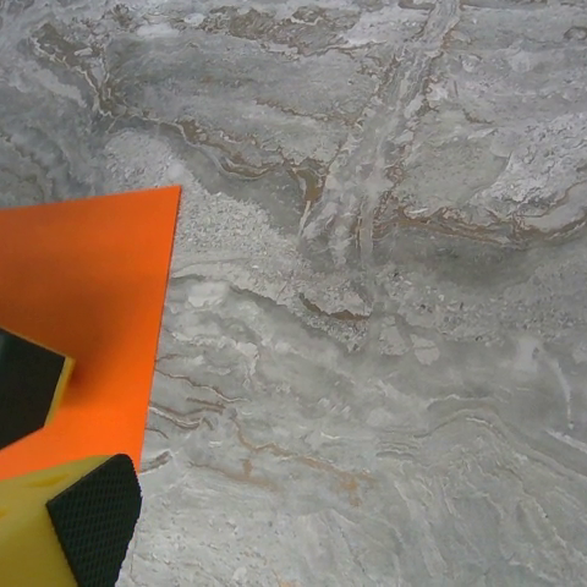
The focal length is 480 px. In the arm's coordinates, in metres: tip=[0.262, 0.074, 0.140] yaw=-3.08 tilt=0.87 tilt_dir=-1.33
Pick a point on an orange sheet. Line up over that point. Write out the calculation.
Orange sheet: pixel (70, 274)
Spot straight below the gripper: (429, 487)
Gap right in the picture ≈ -0.210 m
Gap up in the picture ≈ 0.126 m
Picture right, in the arm's axes = (cos(yaw), sin(yaw)) = (cos(-3.08), sin(-3.08)) = (-0.998, -0.062)
Picture up, in the arm's axes = (-sin(yaw), cos(yaw)) = (0.062, -0.998)
Move = gap right × picture right + gap up × picture up = -0.210 × (-0.998, -0.062) + 0.126 × (0.062, -0.998) = (0.217, -0.113) m
Target = tip + move = (0.262, 0.074) + (0.217, -0.113) = (0.479, -0.039) m
Length of the move = √(0.217² + (-0.113)²) = 0.245 m
Lined up before moving (within 0.02 m)? 0.245 ≥ 0.02, so no
